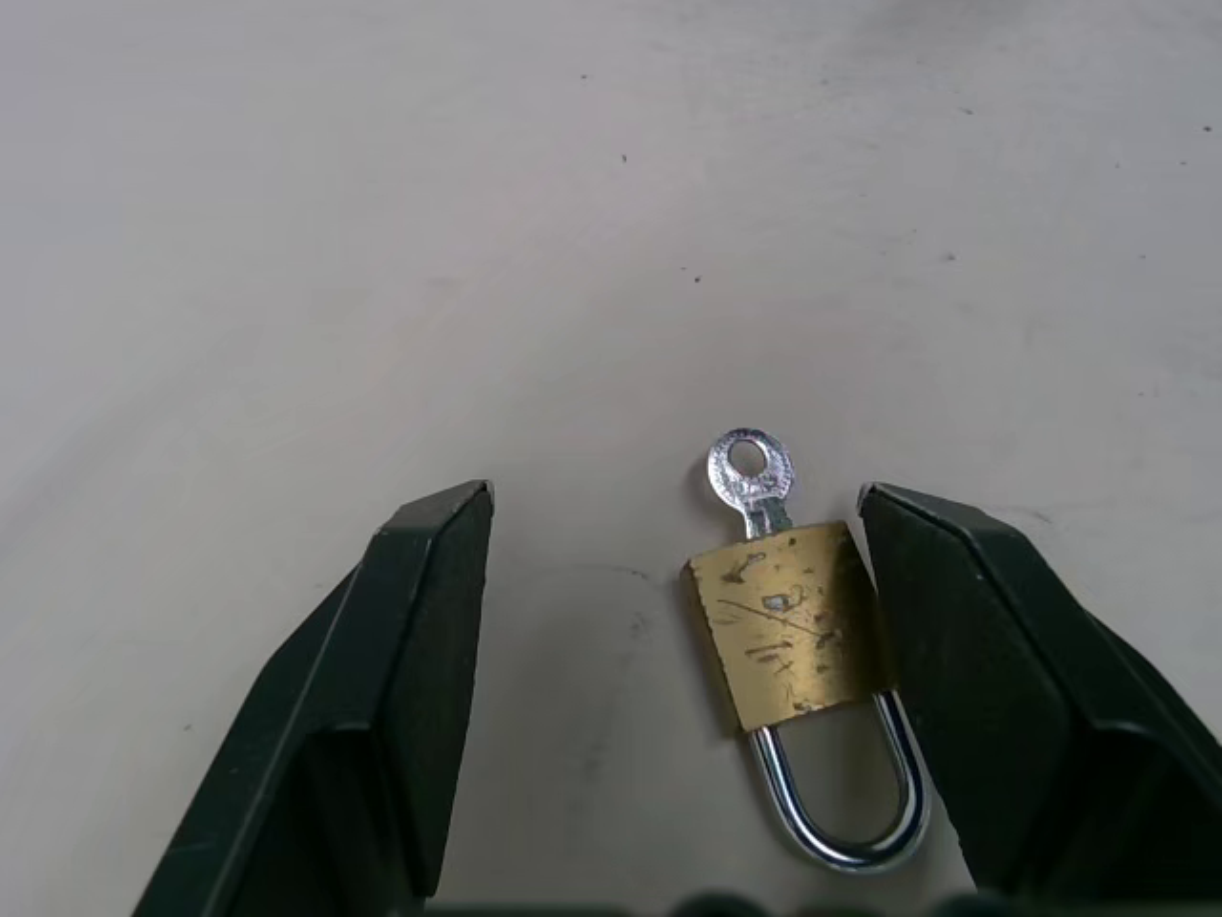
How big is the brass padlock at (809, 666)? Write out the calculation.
Actual size ≈ 5.8 cm
Edge pixels: (729, 432), (879, 869)
Size in pixels = sqrt((879 - 729)^2 + (869 - 432)^2) = 462 px
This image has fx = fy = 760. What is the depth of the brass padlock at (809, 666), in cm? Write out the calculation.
Depth = focal length * actual size / size in pixels = 760 * 5.8 / 462 = 9.5 cm
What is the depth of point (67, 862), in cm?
8.1
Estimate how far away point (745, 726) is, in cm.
9.0
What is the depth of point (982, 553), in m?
0.076
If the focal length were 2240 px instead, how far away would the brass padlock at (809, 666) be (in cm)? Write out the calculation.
Depth = focal length * actual size / size in pixels = 2240 * 5.8 / 462 = 28.1 cm
